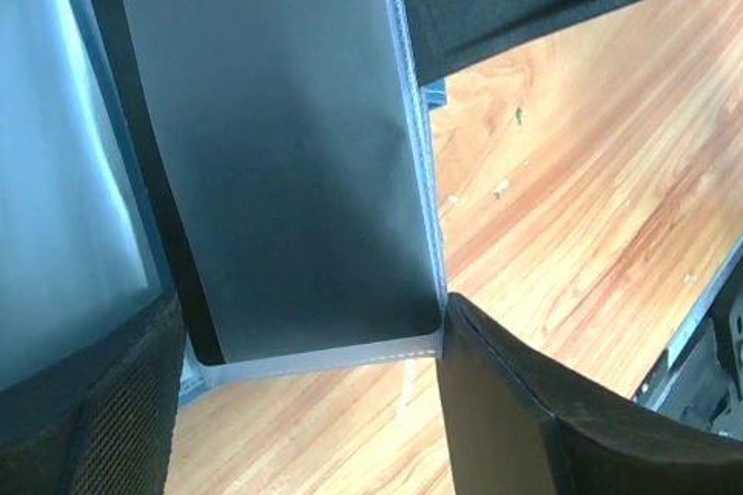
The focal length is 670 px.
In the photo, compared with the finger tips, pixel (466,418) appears lower.
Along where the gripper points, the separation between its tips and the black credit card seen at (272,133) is 1.3 cm.
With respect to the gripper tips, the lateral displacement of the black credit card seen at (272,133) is 0.9 cm left.
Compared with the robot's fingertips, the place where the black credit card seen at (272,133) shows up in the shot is higher.
